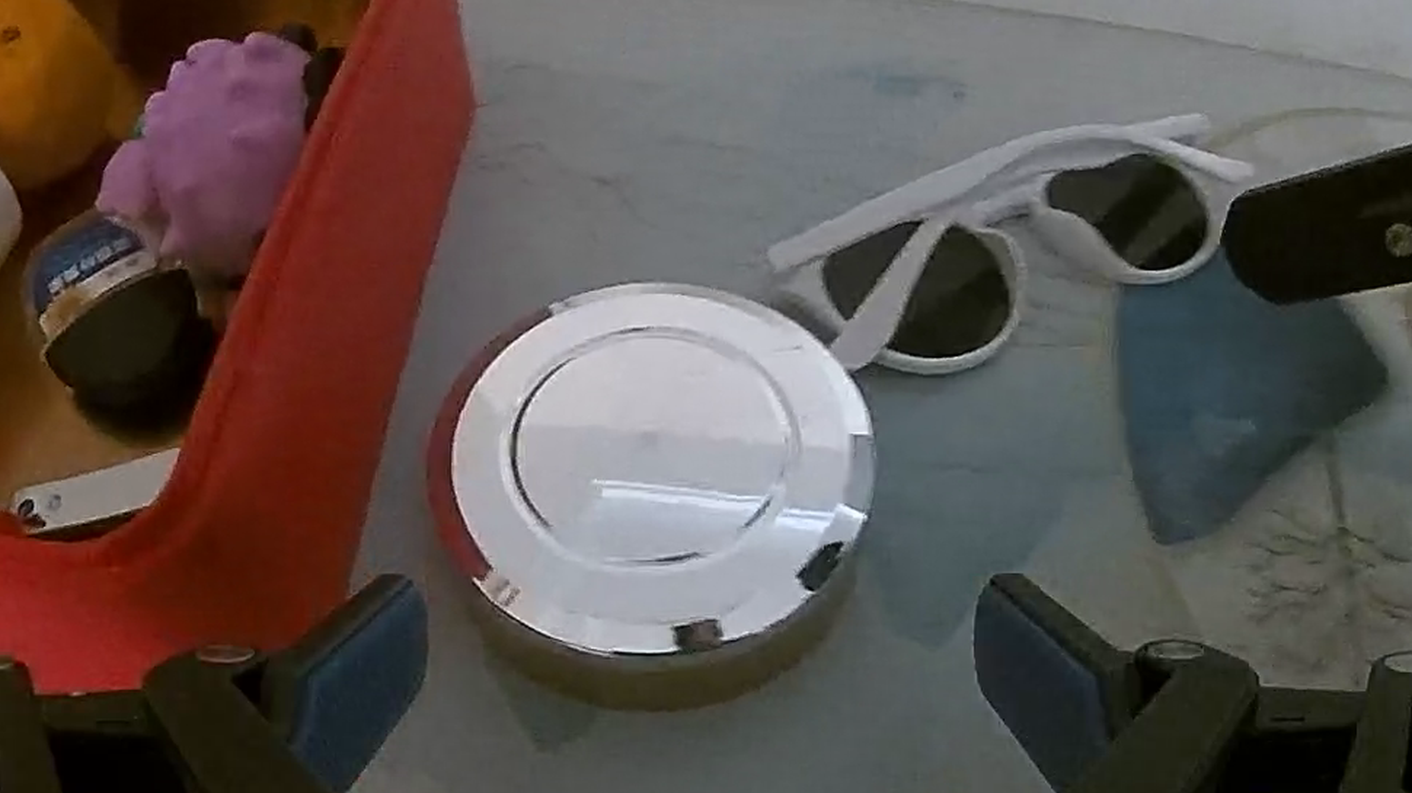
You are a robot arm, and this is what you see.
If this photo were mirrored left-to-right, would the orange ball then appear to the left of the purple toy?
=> no
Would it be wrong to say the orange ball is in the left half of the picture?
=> no
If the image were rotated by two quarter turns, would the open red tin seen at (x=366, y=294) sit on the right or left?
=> right
